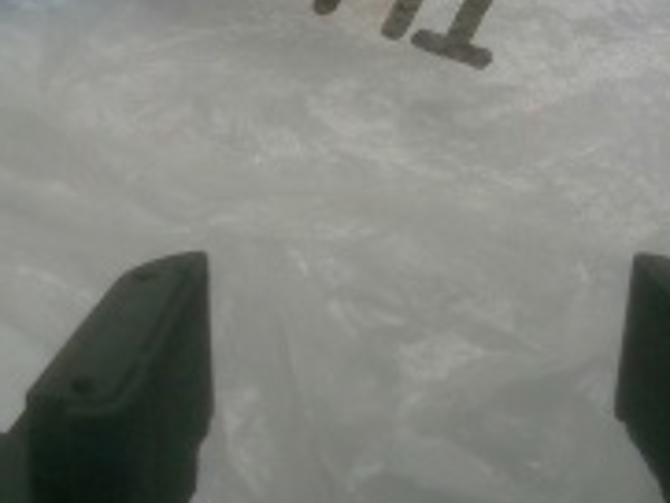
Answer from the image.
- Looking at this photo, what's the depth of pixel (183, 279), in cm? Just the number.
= 9.5
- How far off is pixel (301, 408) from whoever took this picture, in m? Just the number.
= 0.164
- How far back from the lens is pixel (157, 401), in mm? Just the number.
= 78
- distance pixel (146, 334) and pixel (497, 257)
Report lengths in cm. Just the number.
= 11.4
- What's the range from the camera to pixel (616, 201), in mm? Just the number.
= 187
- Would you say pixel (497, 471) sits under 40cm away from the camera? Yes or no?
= yes
